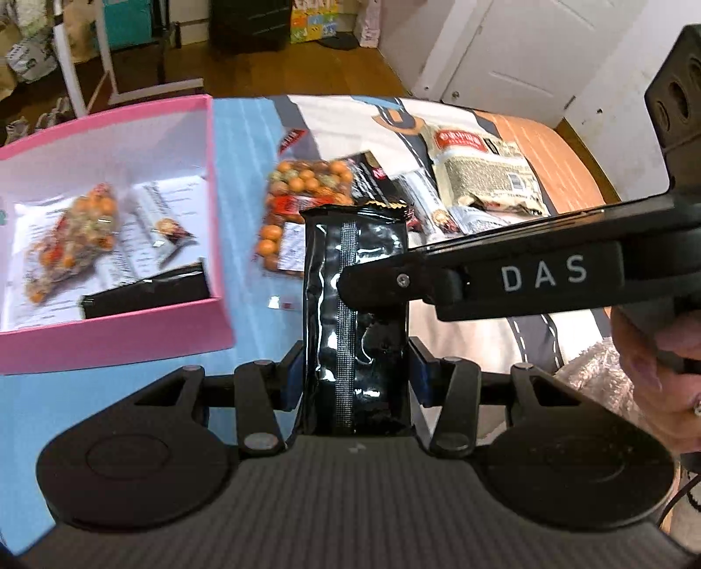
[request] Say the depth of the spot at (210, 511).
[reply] Approximately 4.0 cm
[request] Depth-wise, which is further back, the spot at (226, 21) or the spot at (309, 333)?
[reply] The spot at (226, 21)
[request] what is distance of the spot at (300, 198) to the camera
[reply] Approximately 32.1 cm
